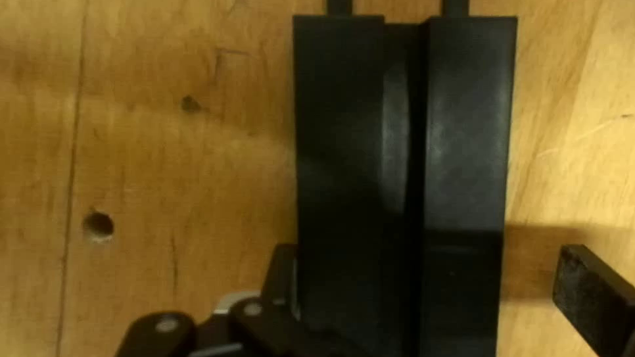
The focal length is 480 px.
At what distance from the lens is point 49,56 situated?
146 millimetres

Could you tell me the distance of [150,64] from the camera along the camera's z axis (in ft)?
0.483

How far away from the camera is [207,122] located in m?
0.151

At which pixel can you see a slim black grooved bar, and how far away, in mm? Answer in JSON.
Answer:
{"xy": [467, 119], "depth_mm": 139}

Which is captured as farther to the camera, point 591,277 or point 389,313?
point 389,313

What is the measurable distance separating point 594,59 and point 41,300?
0.193 meters

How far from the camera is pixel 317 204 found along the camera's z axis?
14.2 cm

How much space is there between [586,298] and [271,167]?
0.336 feet

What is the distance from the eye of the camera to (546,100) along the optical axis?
15.3 cm

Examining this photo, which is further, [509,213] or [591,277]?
[509,213]

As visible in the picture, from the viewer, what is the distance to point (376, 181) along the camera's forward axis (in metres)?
0.141

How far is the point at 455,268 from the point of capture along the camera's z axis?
0.480 feet

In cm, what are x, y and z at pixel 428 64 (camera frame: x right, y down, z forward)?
(3.2, -3.3, 13.8)

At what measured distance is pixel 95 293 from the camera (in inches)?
6.24

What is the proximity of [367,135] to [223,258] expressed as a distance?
62 millimetres

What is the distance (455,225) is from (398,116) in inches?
1.47

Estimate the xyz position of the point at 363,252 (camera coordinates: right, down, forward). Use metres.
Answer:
(0.014, 0.022, 0.144)
